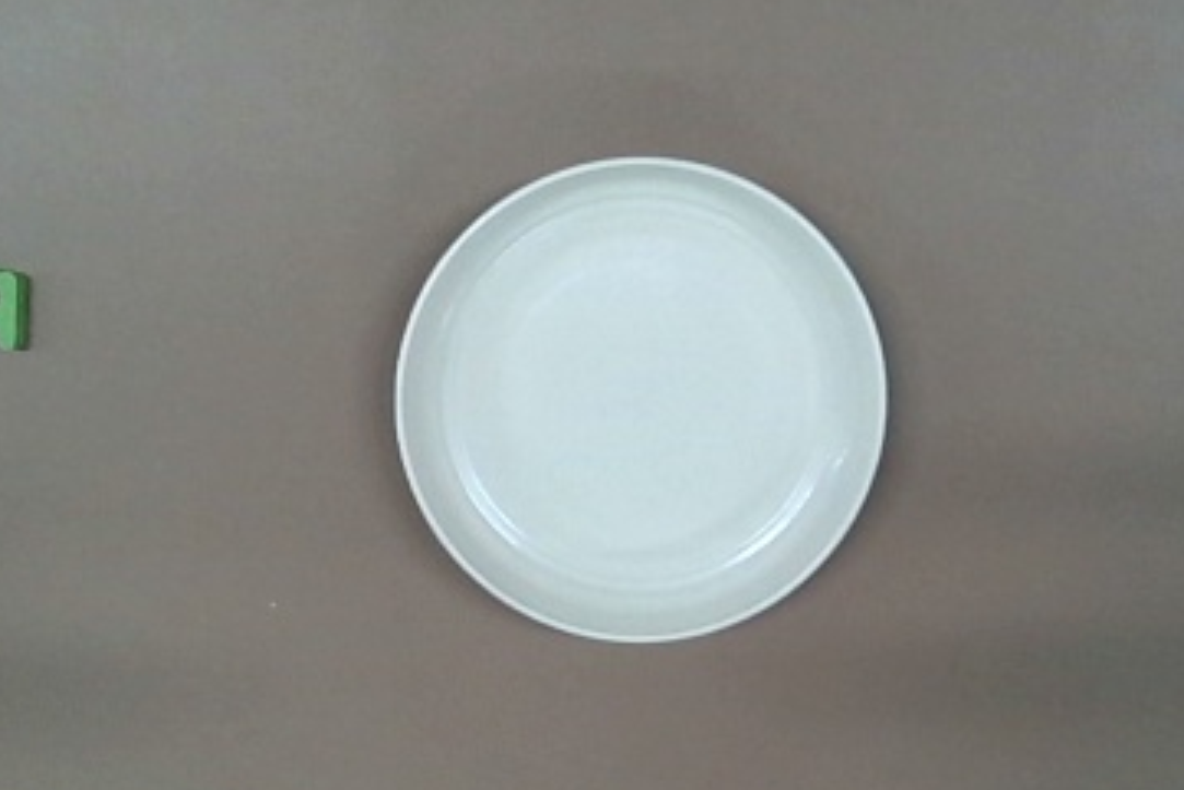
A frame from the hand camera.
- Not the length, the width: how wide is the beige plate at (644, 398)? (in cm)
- 20.0cm
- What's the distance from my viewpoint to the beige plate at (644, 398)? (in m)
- 0.532m
